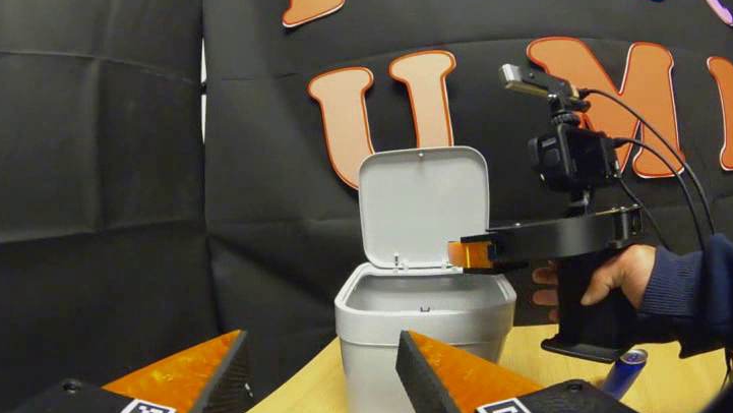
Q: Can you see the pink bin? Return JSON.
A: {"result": false}
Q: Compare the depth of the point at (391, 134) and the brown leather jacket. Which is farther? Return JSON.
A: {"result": null}
